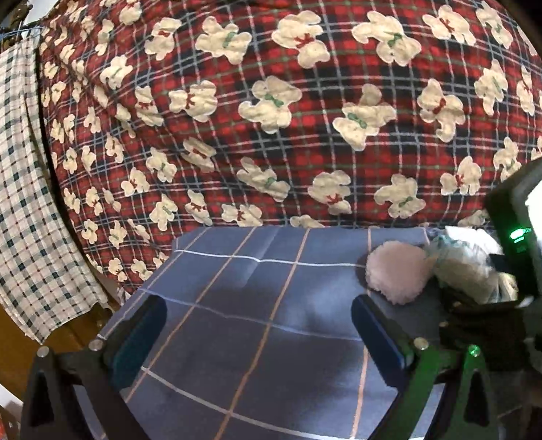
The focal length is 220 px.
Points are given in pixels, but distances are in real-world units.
> Judging from the image, how far is the spot at pixel <375, 209> from the spot at pixel <87, 144>? Answer in a sentence.
I get 614 mm.
> Please identify which of the spot at pixel <359, 182> and the spot at pixel <415, 75> is nearest the camera. Answer in a sentence.
The spot at pixel <415, 75> is nearer the lens.
> Can you tell me whether the spot at pixel <375, 209> or the spot at pixel <129, 310> is closer to the camera? Answer in a sentence.
The spot at pixel <129, 310> sits closer.
> Tell me the distance from the camera to the spot at pixel <87, 144>. Answer in a sentence.
That's 375 mm.
> Check whether the spot at pixel <321, 213> lies at a greater depth than the spot at pixel <351, 160>.
Yes.
